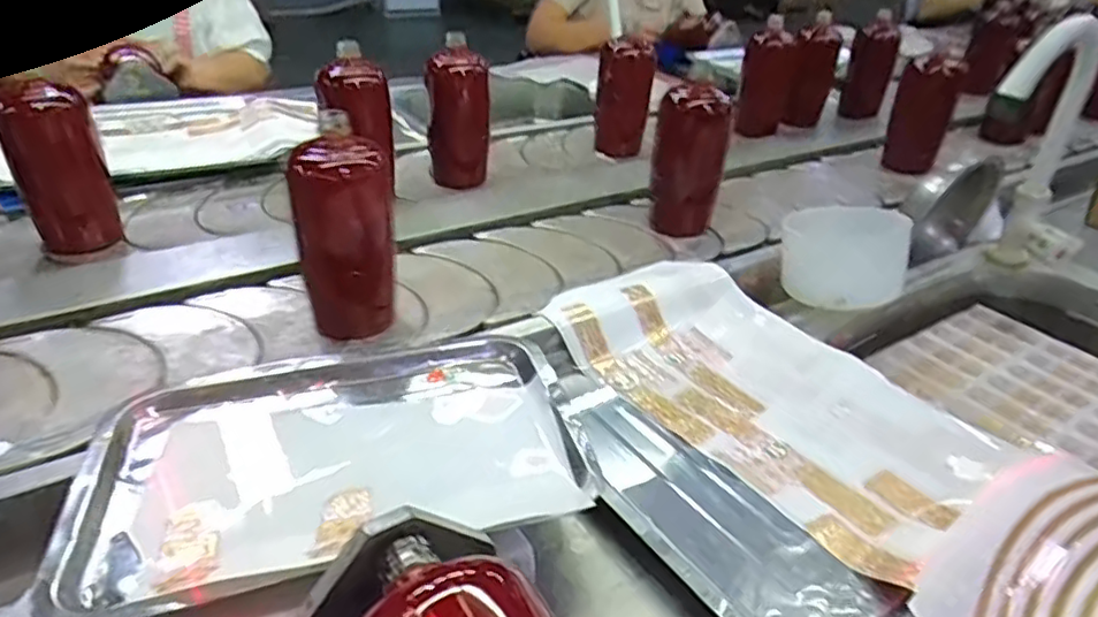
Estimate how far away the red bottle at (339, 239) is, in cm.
59.5
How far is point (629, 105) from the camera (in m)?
1.05
